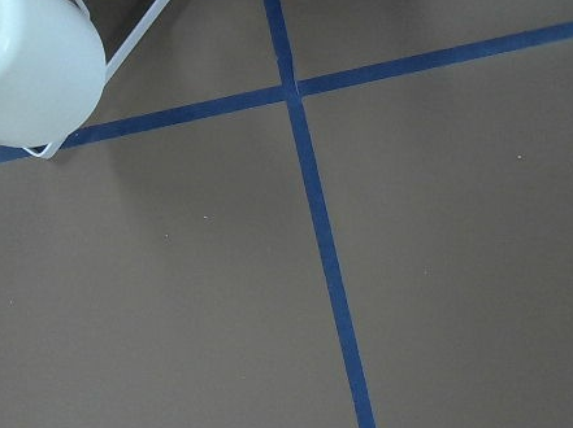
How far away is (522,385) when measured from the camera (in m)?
0.365

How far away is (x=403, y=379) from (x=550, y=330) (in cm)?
9.3

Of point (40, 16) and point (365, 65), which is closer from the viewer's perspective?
point (40, 16)

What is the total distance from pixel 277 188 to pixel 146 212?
7.9cm

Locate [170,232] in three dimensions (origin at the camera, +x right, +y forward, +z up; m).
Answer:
(-0.069, 0.357, -0.011)

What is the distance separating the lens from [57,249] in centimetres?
35.4

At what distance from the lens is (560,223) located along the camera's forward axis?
367mm

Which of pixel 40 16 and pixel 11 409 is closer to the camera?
pixel 40 16

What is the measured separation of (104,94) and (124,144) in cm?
3.2

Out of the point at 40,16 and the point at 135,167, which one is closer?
the point at 40,16

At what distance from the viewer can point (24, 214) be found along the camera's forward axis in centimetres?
35.3

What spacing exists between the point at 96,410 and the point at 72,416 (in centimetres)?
1.5

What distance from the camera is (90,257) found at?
35.5 centimetres

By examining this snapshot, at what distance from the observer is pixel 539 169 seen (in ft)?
1.205

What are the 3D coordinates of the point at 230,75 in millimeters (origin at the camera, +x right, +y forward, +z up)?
(-33, 360, 82)

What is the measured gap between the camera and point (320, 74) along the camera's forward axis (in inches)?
14.26

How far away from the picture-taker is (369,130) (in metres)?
0.363

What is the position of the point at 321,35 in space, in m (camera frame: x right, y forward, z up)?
(0.021, 0.362, 0.107)

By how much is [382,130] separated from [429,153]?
0.031 metres

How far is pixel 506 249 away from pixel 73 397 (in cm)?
27.2

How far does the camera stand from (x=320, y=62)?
1.188ft
